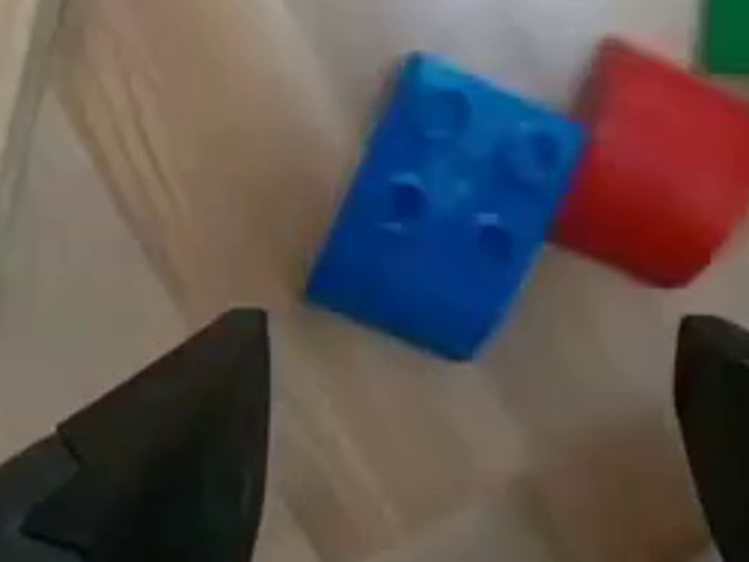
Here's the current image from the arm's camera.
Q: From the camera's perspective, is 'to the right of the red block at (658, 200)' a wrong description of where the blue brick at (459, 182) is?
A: Yes
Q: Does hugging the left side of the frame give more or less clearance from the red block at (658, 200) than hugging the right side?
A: More
